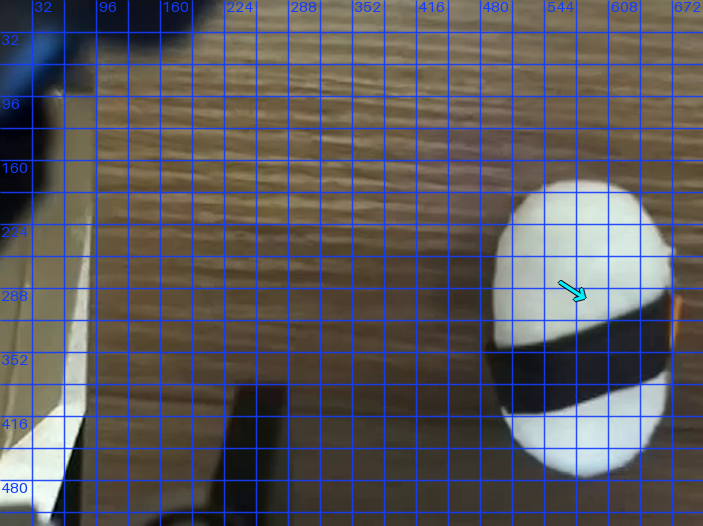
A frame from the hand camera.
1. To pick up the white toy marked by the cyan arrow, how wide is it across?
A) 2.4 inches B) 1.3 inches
B)
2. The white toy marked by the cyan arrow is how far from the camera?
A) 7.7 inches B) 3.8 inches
A)
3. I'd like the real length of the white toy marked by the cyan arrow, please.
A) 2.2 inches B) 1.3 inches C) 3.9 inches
A)
